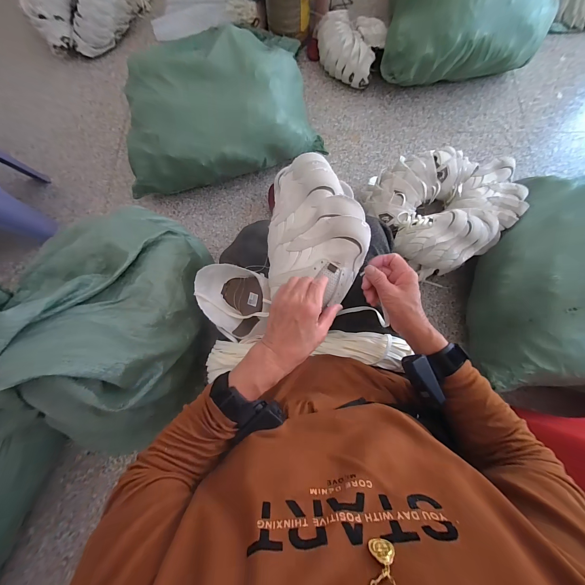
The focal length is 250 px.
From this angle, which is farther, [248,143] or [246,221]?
[246,221]

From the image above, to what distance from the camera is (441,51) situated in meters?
0.918

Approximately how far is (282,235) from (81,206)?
42.30 inches

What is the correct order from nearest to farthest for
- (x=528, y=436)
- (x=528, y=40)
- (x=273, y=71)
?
1. (x=528, y=436)
2. (x=273, y=71)
3. (x=528, y=40)

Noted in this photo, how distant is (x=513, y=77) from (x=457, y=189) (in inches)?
35.17

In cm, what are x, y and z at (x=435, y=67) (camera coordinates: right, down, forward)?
(54.3, -85.6, 95.2)

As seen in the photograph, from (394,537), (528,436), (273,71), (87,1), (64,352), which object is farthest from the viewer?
(87,1)

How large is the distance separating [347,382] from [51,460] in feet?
3.183

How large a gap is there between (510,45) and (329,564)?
5.020ft

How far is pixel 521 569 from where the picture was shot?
0.172 meters

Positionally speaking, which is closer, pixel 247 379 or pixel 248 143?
pixel 247 379

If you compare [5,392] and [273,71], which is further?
[273,71]

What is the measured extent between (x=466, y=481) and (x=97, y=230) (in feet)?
2.567

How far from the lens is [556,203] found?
71.6 cm

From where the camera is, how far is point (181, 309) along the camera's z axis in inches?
22.85

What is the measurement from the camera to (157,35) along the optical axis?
1.183 meters

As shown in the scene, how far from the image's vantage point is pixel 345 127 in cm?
110.2

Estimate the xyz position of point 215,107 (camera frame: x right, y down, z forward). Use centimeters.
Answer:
(-24.2, -57.8, 78.2)

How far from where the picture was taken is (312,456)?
282mm

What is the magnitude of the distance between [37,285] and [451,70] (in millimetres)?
1504

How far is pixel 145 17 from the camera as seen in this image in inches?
49.38

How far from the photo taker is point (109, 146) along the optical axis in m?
1.103

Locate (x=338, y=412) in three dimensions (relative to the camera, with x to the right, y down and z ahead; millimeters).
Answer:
(61, 159, 331)
